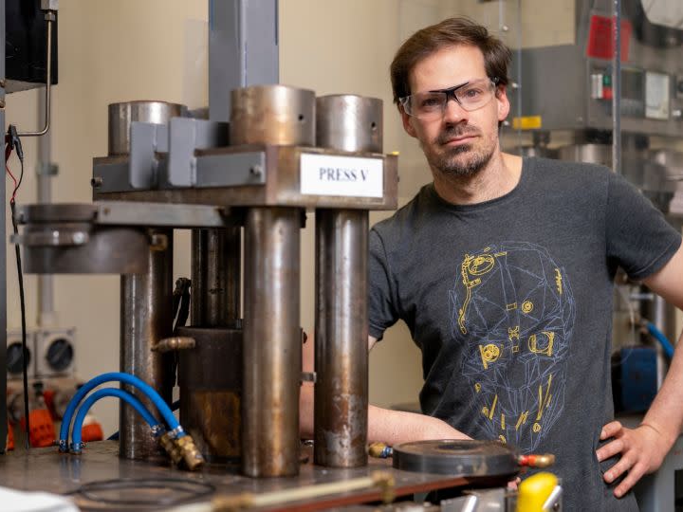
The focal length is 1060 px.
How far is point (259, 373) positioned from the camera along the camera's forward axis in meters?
1.19

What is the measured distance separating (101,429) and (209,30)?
1.44m

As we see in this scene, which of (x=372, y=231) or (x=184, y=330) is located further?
(x=372, y=231)

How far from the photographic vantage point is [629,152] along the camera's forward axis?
2.72 m

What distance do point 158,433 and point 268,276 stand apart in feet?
0.96

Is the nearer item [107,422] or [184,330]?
[184,330]

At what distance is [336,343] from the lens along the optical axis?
4.13 ft

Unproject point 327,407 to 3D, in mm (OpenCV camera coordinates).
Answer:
(-16, 179, 1261)

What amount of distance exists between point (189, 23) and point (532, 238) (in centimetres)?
74

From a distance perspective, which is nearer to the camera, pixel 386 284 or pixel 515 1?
pixel 386 284

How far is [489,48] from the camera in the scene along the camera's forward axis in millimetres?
1965

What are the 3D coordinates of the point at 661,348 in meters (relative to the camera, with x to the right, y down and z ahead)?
(0.82, 0.24, 2.70)

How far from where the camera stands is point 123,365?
4.53 ft

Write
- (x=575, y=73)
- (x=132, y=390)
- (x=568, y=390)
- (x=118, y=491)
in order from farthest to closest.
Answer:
(x=575, y=73), (x=568, y=390), (x=132, y=390), (x=118, y=491)

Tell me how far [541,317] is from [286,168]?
2.59 ft

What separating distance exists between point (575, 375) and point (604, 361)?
98mm

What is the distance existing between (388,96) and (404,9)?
25cm

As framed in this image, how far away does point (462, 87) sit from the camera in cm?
188

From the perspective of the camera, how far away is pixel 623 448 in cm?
184

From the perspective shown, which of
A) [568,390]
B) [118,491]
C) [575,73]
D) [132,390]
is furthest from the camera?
[575,73]

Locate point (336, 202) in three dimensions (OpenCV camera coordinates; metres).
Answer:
(-0.01, -0.06, 1.21)

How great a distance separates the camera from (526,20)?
2.79 metres

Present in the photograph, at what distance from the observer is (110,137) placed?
1.45 meters
